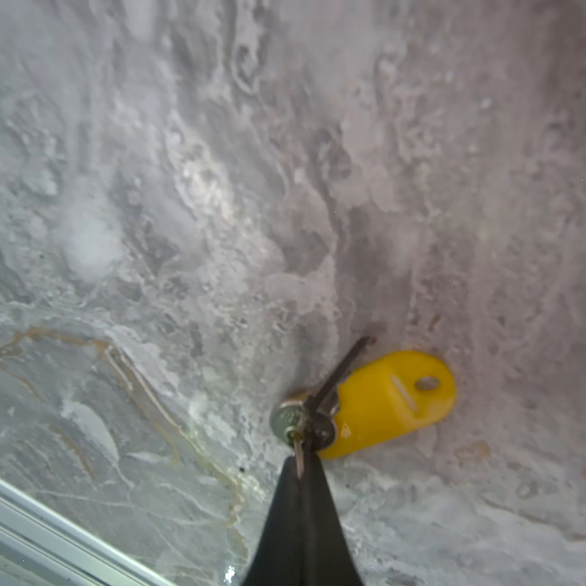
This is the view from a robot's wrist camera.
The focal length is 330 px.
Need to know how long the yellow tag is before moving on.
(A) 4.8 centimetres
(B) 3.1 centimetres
B
